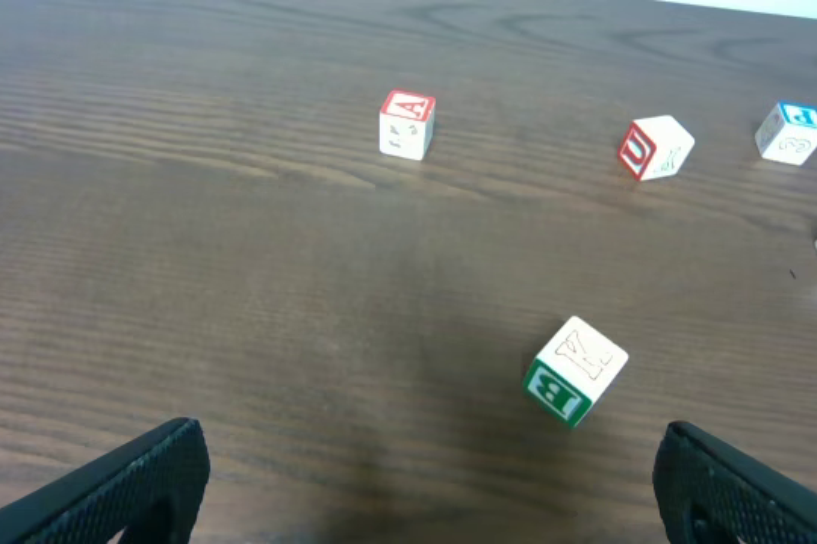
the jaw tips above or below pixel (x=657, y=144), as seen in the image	below
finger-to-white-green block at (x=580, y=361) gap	12.9 cm
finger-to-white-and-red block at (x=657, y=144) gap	28.5 cm
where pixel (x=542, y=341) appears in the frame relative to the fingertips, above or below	above
